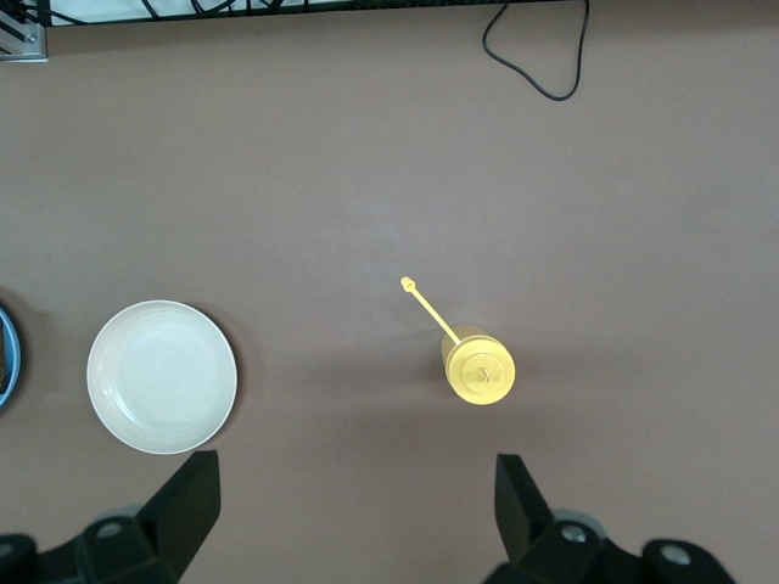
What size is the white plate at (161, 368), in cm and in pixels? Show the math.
Actual size ≈ 19.6 cm
Opposite edges: (161, 301), (161, 453)
Size in the image = 453 - 301 = 152 px
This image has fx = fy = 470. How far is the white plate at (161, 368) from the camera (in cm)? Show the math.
Distance from the camera = focal length * actual size / size in the image = 470 * 19.6 / 152 = 60.6 cm
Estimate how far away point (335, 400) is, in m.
0.609
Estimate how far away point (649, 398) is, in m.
0.587
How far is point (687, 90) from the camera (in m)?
0.575
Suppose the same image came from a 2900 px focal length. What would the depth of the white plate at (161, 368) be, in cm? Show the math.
Distance from the camera = focal length * actual size / size in the image = 2900 * 19.6 / 152 = 373.9 cm
